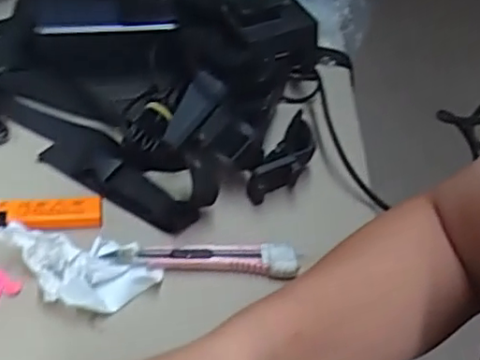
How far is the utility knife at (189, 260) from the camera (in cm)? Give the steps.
Edge pixels: (104, 258), (298, 260)
Real span across the line of sight ~ 13.9 cm
Apparent span = sqrt((298 - 104)**2 + (260 - 258)**2) = 194 px
Focal length ~ 630 px
Depth = focal length * real span / apparent span = 630 * 13.9 / 194 = 45.1 cm
